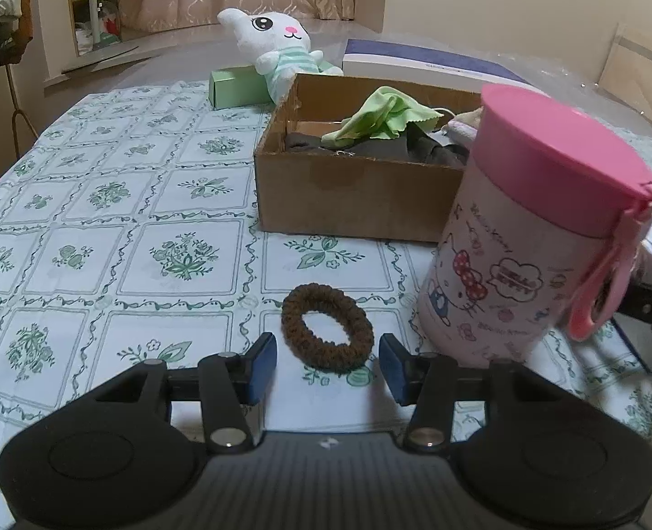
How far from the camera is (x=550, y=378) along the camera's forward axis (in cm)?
16.8

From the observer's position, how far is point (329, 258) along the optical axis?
8.99 inches

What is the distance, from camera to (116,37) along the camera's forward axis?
1.246 metres

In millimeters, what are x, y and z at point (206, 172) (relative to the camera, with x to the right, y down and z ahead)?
(-114, -87, 300)

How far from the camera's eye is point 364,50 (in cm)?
49.7

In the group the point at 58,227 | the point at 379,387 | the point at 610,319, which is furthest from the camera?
the point at 58,227

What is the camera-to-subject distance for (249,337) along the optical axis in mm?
182

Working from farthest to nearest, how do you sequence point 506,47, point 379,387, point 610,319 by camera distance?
point 506,47 > point 610,319 > point 379,387

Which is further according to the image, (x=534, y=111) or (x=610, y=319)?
(x=610, y=319)

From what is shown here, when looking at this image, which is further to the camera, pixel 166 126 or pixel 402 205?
pixel 166 126

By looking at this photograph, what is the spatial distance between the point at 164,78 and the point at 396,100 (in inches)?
20.65

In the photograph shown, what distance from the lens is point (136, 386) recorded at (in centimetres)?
8.2

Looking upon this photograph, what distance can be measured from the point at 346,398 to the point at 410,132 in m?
0.228

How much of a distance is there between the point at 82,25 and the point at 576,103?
207.6cm

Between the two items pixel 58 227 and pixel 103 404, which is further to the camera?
pixel 58 227

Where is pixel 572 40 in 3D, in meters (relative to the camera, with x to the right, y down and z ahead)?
(1.177, -1.060, 1.010)

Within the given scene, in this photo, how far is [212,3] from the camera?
1.422 meters

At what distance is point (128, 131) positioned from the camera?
14.58 inches

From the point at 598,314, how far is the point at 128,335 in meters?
0.245

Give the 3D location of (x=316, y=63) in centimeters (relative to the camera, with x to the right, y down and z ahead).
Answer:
(-1.3, -28.2, 41.5)

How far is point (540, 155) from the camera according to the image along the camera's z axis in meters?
0.094

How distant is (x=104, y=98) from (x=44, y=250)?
429mm

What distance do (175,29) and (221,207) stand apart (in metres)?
1.997
